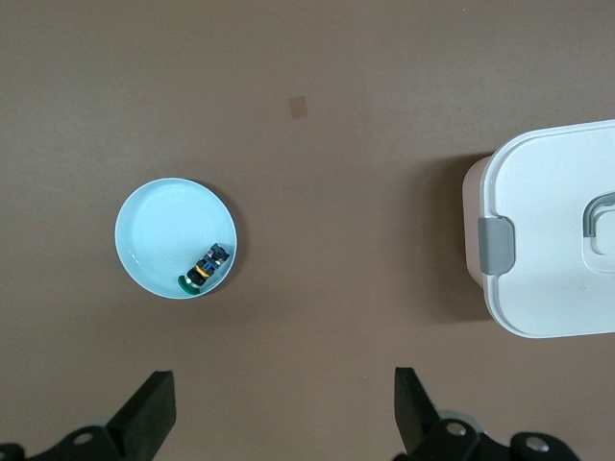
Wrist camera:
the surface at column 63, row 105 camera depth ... 54.6 centimeters
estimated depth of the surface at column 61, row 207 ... 57.2 centimeters
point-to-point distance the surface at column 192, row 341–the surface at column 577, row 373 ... 61.8 centimeters
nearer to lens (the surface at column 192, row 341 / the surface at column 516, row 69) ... The surface at column 516, row 69
